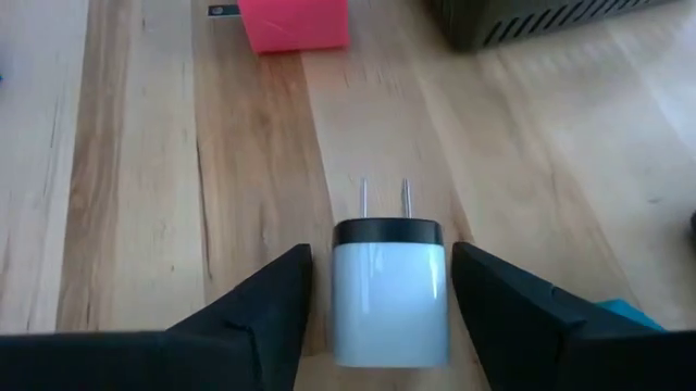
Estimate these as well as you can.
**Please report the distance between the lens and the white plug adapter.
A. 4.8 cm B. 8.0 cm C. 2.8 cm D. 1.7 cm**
B

